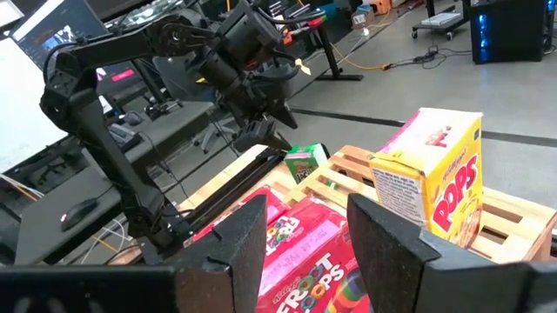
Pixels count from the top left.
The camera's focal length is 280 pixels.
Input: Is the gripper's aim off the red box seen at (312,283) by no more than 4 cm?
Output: no
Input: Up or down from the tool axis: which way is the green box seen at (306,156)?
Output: down
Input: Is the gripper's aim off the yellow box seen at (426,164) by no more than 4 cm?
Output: no
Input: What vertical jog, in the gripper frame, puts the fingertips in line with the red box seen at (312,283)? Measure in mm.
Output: 69 mm down
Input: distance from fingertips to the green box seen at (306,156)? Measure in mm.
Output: 447 mm
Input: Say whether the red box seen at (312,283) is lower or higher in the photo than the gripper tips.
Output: lower
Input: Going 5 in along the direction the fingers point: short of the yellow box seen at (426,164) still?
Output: no
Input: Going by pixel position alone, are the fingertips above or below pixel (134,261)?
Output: above
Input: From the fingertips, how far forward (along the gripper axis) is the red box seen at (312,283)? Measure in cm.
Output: 2.9 cm
